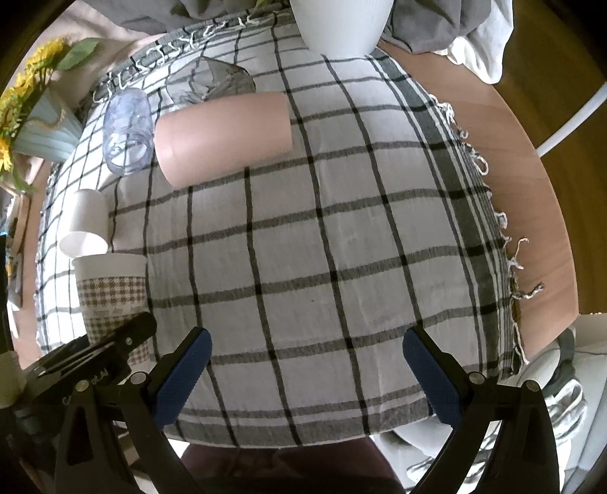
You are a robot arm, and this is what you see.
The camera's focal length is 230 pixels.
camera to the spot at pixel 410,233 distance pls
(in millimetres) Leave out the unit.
182
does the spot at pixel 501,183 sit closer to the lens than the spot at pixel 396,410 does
No.
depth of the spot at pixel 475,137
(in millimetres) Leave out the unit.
201
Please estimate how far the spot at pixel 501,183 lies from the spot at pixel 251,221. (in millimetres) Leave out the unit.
278
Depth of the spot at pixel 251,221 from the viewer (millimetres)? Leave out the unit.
193
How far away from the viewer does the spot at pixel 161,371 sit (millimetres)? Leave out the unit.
68
